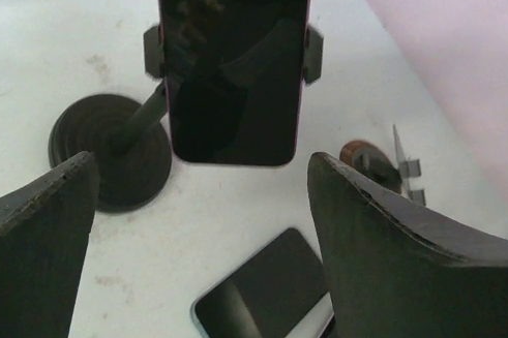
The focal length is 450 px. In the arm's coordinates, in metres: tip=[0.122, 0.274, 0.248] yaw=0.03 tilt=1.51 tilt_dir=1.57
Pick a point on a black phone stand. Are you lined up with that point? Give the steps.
Black phone stand: pixel (109, 125)
Where the gripper would land if it went straight down: (64, 305)
Offset right in the image ≈ 0.011 m
Offset up in the image ≈ 0.157 m
Image right, in the arm's axes = (cos(yaw), sin(yaw)) = (cos(0.03), sin(0.03)) = (1.000, 0.030)
Image up, in the arm's axes = (-sin(yaw), cos(yaw)) = (-0.030, 1.000)
Move = offset right * image right + offset up * image up = 0.011 * (1.000, 0.030) + 0.157 * (-0.030, 1.000) = (0.006, 0.157) m
Target = tip + move = (0.122, 0.274) + (0.006, 0.157) = (0.128, 0.431) m
Distance to move = sqrt(0.006^2 + 0.157^2) = 0.157 m
Lined up (within 0.02 m)? 0.157 >= 0.02, so no
